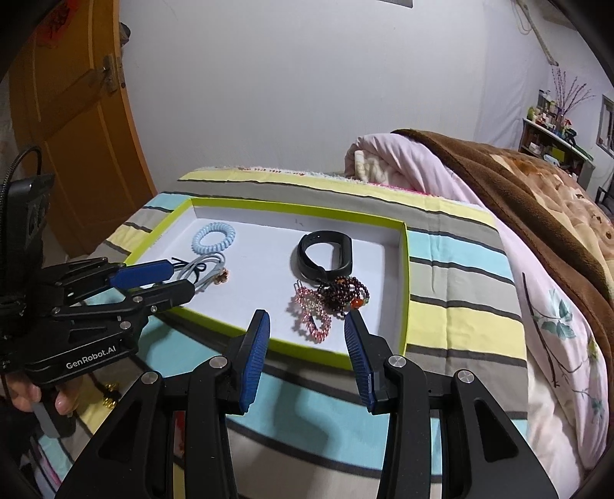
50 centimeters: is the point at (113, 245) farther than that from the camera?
No.

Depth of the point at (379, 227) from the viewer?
24.2 centimeters.

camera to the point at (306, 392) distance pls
14.9 centimeters.

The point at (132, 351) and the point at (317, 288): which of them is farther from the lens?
The point at (317, 288).

